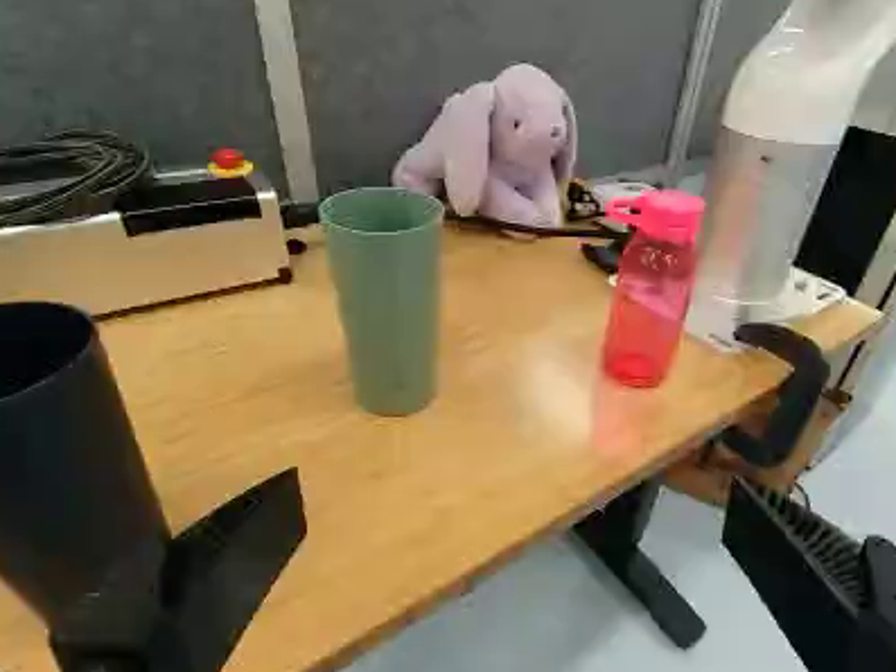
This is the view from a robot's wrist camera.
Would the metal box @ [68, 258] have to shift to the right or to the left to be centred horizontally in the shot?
right
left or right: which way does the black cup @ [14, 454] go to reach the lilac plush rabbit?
right
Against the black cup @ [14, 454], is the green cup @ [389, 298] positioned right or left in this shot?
right
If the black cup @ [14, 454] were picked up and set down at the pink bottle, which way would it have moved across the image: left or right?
right
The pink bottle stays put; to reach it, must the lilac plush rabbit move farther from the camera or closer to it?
closer
